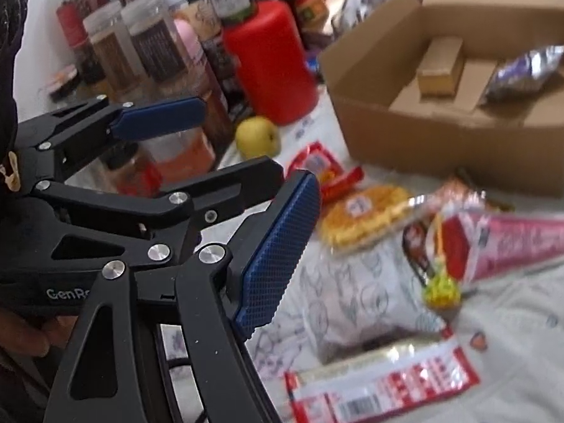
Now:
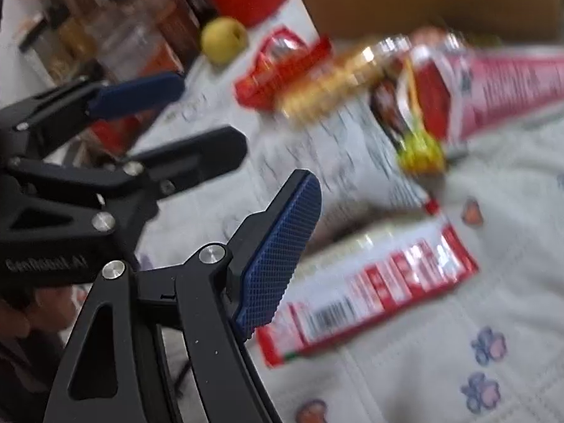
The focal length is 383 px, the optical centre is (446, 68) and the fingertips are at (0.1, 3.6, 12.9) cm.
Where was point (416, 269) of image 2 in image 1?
[431, 378]
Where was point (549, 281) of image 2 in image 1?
[532, 395]
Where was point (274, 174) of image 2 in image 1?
[316, 292]
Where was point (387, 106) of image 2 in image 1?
[415, 245]
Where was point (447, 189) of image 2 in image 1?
[460, 320]
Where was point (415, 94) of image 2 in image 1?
[441, 242]
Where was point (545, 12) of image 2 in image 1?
[555, 176]
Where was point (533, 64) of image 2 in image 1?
[540, 225]
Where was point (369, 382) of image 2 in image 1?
out of view
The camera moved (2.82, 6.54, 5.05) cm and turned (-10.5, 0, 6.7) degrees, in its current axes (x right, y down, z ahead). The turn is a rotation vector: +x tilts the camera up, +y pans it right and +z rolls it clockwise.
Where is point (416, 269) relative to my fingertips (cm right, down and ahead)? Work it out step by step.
Same point in image 1: (431, 378)
Lens distortion: too large to triangulate
Estimated depth ≈ 18.5 cm
Right of the camera ≈ -1.6 cm
Down from the camera ≈ 10.8 cm
Offset = (right, down, depth) - fingertips = (-1.6, 10.8, 18.5) - (0.1, 3.6, 12.9) = (-1.7, 7.2, 5.6) cm
If I closed now, would that point be between the fingertips? no
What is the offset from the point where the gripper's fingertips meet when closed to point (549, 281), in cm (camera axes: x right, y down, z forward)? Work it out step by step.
Same point in image 1: (532, 395)
Lens distortion: too large to triangulate
Estimated depth ≈ 15.9 cm
Right of the camera ≈ 4.9 cm
Down from the camera ≈ 10.2 cm
Offset = (right, down, depth) - fingertips = (4.9, 10.2, 15.9) - (0.1, 3.6, 12.9) = (4.8, 6.6, 3.0) cm
If I closed now, would that point be between the fingertips? no
